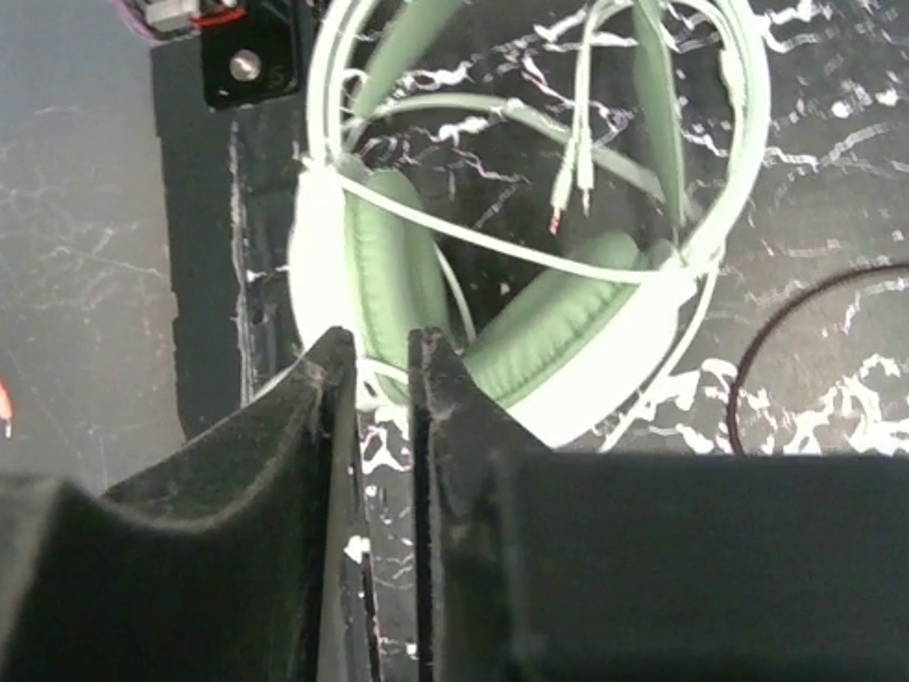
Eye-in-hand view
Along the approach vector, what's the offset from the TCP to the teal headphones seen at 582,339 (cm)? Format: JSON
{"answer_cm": 8.1}
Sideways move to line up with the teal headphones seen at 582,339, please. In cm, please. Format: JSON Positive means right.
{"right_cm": 7.0}
